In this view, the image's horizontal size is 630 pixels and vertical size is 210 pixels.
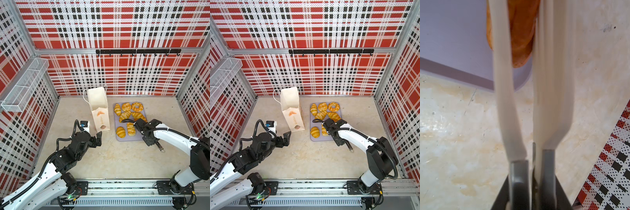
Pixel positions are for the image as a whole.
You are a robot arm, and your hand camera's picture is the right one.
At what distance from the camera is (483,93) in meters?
0.152

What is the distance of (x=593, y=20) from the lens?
7.53 inches

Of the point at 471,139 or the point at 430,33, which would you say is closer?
the point at 430,33

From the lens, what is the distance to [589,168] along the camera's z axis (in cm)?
34.9

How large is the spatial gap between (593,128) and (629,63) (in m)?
0.147

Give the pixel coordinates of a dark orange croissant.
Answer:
(521, 32)

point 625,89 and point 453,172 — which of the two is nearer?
point 453,172

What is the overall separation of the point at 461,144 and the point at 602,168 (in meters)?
0.426

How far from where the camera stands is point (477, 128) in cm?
16.2

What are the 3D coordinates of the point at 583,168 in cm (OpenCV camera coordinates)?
(14.9, 15.3, 33.1)

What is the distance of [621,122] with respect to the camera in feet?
1.278

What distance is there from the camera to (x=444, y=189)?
168 millimetres

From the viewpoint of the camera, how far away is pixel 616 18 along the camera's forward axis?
8.30 inches

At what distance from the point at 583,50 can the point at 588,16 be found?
41 millimetres

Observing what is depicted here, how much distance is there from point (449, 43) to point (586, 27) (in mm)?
179

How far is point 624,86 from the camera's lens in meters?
0.293

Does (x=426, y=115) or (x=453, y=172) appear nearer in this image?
(x=426, y=115)

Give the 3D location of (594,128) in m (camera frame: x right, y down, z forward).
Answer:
(0.156, 0.050, 0.292)
